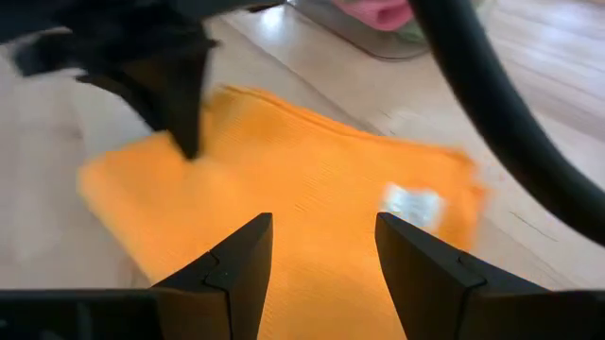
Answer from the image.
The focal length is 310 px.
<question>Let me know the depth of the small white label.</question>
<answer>0.178 m from the camera.</answer>
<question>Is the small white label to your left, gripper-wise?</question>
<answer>No.</answer>
